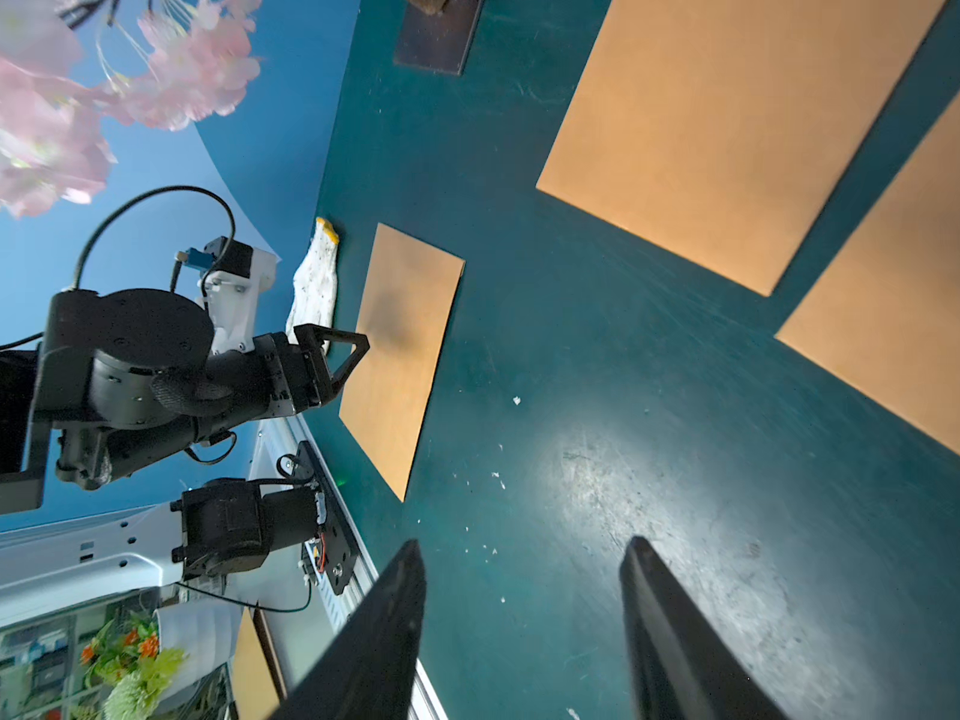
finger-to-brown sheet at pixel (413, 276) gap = 36 cm
